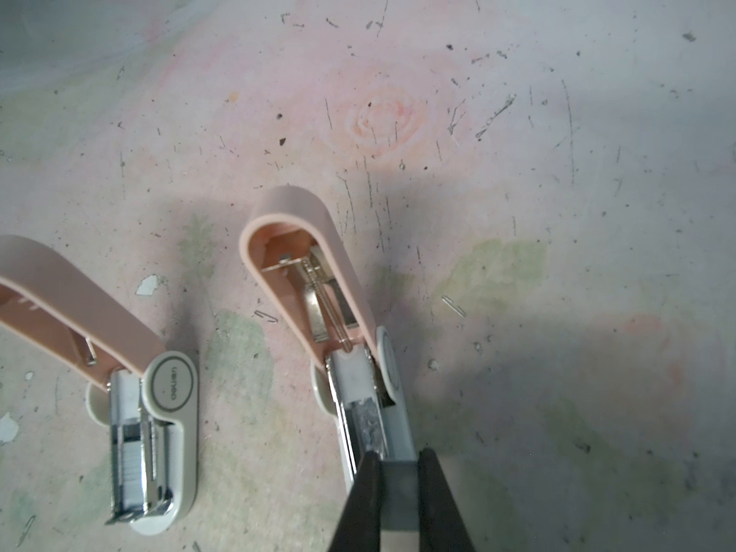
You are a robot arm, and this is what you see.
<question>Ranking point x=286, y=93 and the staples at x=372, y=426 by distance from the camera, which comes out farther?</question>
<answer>Point x=286, y=93</answer>
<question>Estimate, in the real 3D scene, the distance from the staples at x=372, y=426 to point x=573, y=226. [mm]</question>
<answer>110 mm</answer>
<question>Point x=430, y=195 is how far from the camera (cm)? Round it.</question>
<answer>14 cm</answer>
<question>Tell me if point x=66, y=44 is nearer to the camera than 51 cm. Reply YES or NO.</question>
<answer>YES</answer>
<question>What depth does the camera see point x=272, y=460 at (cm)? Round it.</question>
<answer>13 cm</answer>
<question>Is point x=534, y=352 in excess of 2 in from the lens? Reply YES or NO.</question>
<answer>YES</answer>
